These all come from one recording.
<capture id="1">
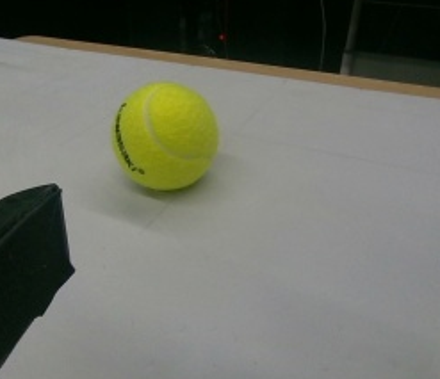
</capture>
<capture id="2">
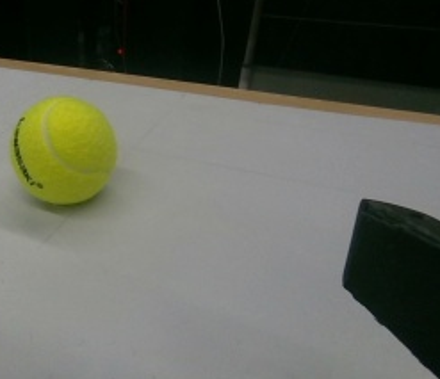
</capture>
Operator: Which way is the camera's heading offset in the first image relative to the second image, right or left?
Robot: left
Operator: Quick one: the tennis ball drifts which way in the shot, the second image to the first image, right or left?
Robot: right
